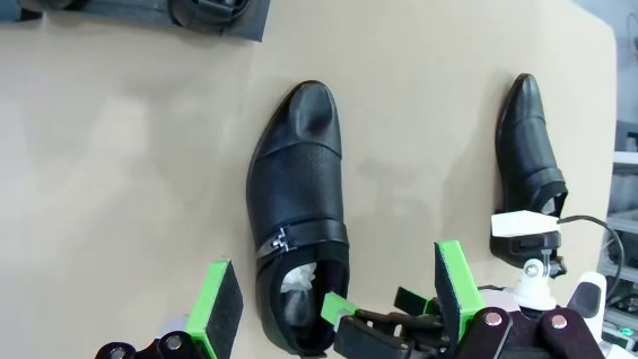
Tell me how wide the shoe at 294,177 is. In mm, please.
90 mm

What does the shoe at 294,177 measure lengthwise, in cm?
26.0 cm

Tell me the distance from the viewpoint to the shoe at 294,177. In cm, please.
38.6 cm

